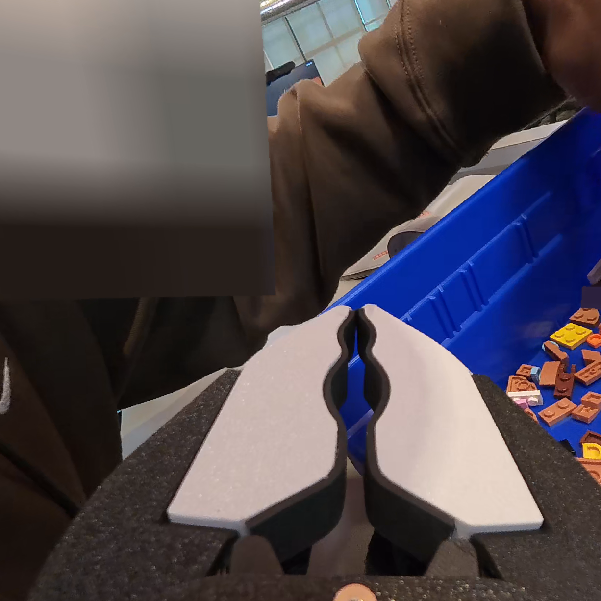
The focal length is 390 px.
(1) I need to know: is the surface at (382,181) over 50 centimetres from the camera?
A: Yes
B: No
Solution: B
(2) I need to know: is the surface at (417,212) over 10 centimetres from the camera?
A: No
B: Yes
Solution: B
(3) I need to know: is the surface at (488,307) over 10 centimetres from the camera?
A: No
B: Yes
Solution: B
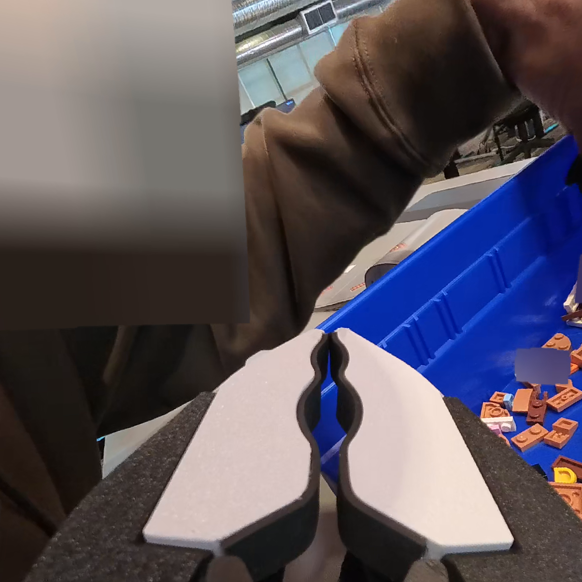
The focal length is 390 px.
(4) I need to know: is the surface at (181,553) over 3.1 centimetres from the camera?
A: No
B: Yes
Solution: B
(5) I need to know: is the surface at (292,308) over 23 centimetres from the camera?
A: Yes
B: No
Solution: A
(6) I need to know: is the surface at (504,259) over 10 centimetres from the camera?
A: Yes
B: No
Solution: A
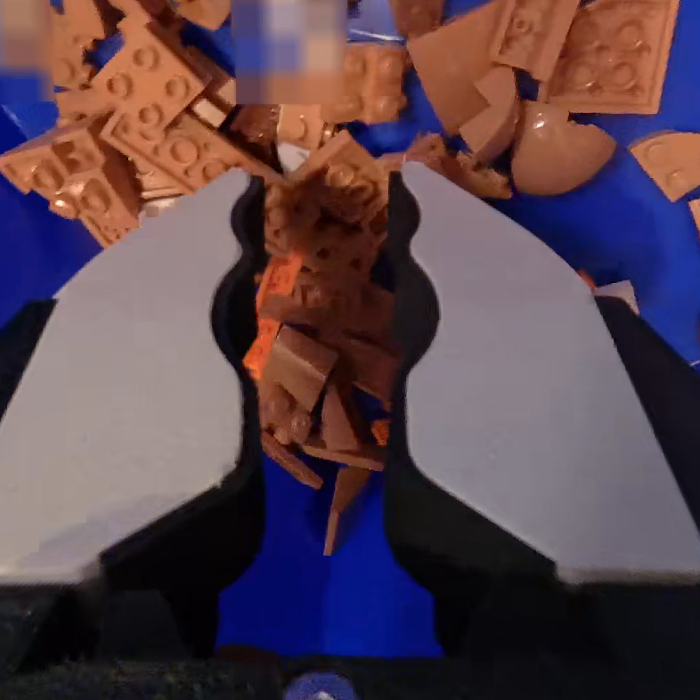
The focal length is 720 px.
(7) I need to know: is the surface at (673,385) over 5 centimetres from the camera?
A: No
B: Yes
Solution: B
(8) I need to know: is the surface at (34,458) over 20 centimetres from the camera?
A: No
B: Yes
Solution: A
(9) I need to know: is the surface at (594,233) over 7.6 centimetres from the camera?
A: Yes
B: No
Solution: A
